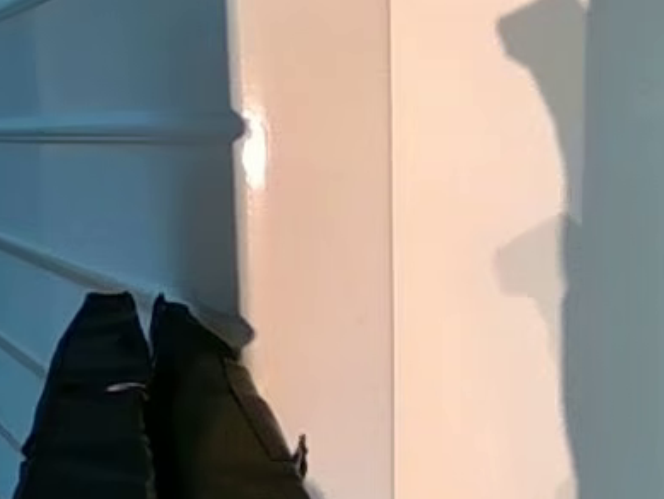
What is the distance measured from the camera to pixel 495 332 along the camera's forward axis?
10.60 inches

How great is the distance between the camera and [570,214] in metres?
0.273

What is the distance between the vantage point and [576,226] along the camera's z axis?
0.274 m

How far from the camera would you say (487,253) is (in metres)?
0.266
